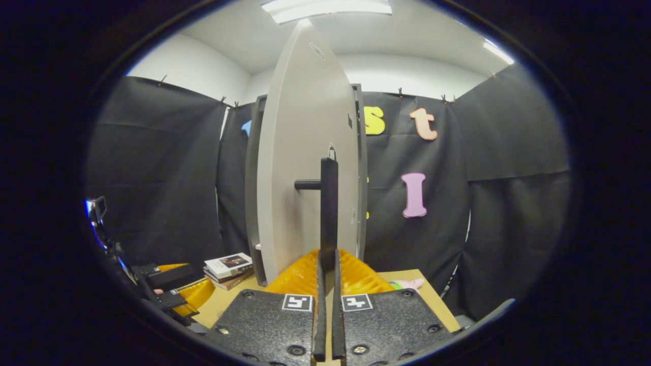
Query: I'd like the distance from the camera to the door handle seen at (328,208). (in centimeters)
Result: The camera is 12.5 centimeters from the door handle seen at (328,208).
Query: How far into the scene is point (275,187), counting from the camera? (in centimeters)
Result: 12.1 centimeters or so.
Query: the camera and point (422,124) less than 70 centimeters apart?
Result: no
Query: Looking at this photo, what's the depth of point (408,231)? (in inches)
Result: That's 36.1 inches.
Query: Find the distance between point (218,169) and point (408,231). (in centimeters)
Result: Roughly 134.8 centimeters.
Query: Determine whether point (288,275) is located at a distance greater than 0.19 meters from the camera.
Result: no
